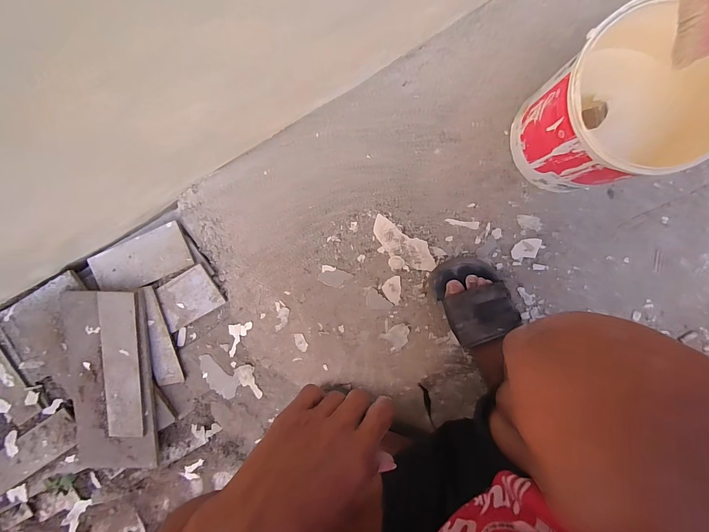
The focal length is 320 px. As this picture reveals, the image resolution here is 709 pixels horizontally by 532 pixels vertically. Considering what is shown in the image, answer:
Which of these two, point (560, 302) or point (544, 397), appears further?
point (560, 302)

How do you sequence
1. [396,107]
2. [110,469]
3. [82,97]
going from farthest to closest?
[110,469] > [396,107] > [82,97]

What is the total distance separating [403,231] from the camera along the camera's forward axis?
22.28 inches

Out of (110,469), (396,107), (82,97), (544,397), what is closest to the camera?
(544,397)

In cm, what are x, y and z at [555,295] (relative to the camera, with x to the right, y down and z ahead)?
(34.5, 5.1, 55.4)

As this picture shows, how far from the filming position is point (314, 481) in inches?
7.73

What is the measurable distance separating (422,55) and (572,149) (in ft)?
0.97

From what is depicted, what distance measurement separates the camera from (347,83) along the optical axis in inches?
21.07

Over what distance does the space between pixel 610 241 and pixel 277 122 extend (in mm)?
587

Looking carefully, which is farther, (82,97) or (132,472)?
(132,472)

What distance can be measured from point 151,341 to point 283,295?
0.28 metres

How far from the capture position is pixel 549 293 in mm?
555

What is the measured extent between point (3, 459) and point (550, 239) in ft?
3.79

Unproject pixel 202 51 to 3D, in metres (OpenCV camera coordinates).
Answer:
(-0.176, -0.248, 0.373)

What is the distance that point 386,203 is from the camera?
56.4 cm

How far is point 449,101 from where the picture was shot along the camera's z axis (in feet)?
1.77

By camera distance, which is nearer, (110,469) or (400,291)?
(400,291)

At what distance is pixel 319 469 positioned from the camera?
0.20 m

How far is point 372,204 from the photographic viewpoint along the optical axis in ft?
1.86

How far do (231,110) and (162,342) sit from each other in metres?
0.45

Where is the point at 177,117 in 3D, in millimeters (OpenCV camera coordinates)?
(-231, -193, 419)

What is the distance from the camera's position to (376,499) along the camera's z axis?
1.173 feet

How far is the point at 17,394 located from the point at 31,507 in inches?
10.51
